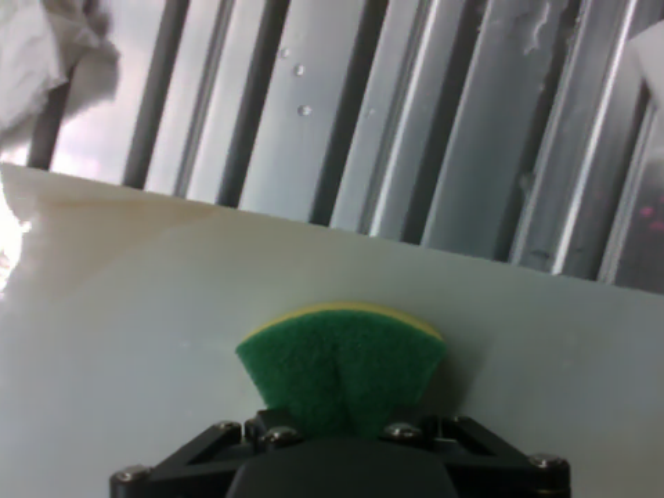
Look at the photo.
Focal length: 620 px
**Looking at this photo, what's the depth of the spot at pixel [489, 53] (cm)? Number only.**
25.9

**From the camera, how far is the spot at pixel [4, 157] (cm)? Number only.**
26.7

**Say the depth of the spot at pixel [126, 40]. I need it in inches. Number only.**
10.4

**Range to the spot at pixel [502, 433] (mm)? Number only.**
267

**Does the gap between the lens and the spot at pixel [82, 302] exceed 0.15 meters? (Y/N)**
Y

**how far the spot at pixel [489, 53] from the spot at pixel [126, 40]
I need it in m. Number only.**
0.151

